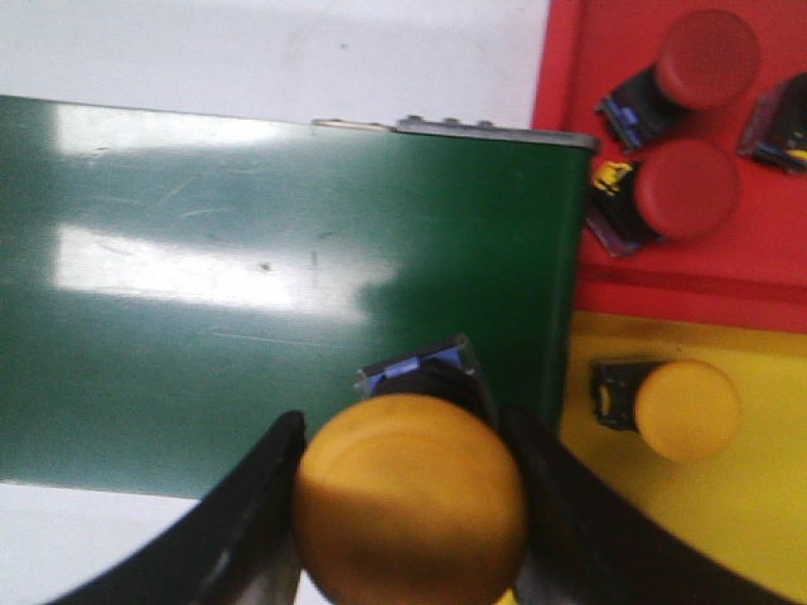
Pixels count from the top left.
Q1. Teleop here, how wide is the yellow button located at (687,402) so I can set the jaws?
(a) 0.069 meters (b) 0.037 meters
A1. b

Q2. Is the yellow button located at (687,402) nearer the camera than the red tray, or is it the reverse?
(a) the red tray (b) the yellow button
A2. b

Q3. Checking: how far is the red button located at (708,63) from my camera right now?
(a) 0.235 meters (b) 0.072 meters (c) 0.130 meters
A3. a

